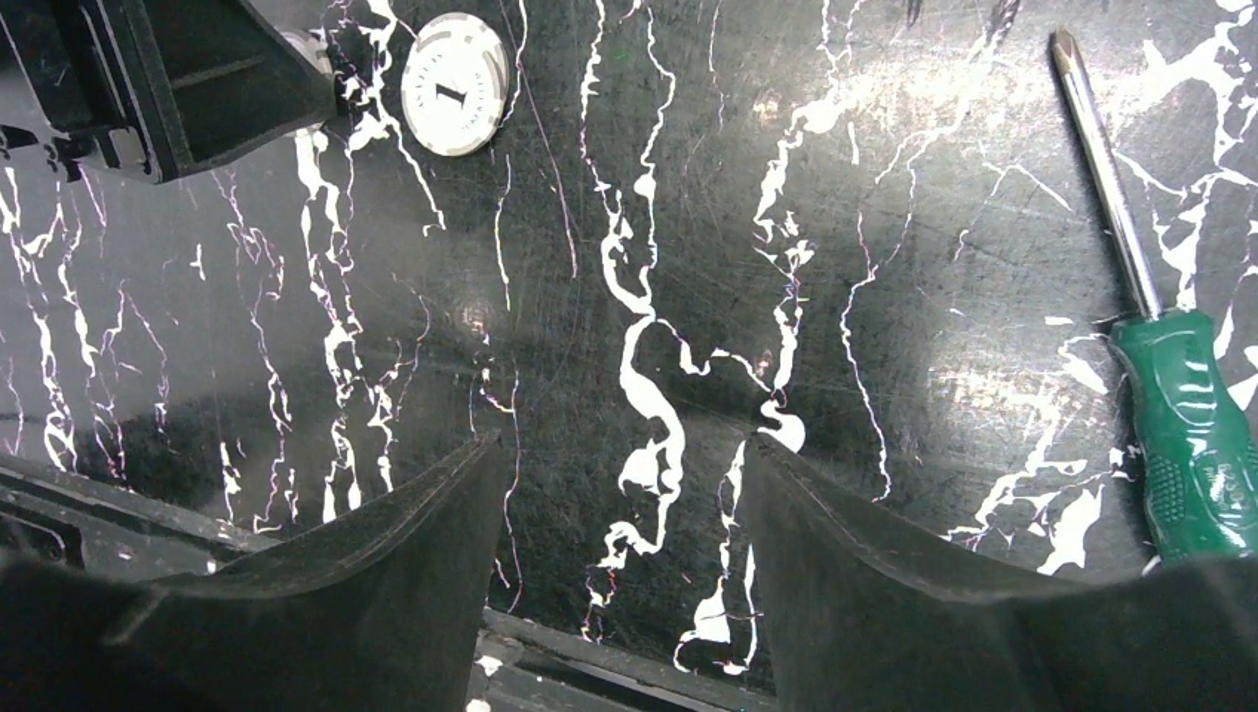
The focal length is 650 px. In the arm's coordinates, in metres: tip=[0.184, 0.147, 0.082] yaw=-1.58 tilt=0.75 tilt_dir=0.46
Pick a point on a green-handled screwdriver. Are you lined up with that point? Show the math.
Green-handled screwdriver: pixel (1194, 436)
Spot straight below the gripper: (704, 376)
Gap right in the image ≈ 0.126 m
Gap up in the image ≈ 0.001 m
Image right, in the arm's axes = (cos(yaw), sin(yaw)) = (cos(-1.58), sin(-1.58)) = (-0.009, -1.000)
Image up, in the arm's axes = (-sin(yaw), cos(yaw)) = (1.000, -0.009)
Move = gap right × image right + gap up × image up = 0.126 × (-0.009, -1.000) + 0.001 × (1.000, -0.009) = (0.000, -0.126) m
Target = tip + move = (0.184, 0.147) + (0.000, -0.126) = (0.184, 0.021) m
Length of the move = √(0.000² + (-0.126)²) = 0.126 m
Lined up (within 0.02 m)? 0.126 ≥ 0.02, so no
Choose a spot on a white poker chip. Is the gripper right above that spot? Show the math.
White poker chip: pixel (456, 63)
Spot straight below the gripper: (704, 376)
Gap right in the image ≈ -0.086 m
Gap up in the image ≈ 0.103 m
Image right, in the arm's axes = (cos(yaw), sin(yaw)) = (cos(-1.58), sin(-1.58)) = (-0.009, -1.000)
Image up, in the arm's axes = (-sin(yaw), cos(yaw)) = (1.000, -0.009)
Move = gap right × image right + gap up × image up = -0.086 × (-0.009, -1.000) + 0.103 × (1.000, -0.009) = (0.104, 0.085) m
Target = tip + move = (0.184, 0.147) + (0.104, 0.085) = (0.288, 0.232) m
Length of the move = √(0.104² + 0.085²) = 0.134 m
Lined up (within 0.02 m)? 0.134 ≥ 0.02, so no
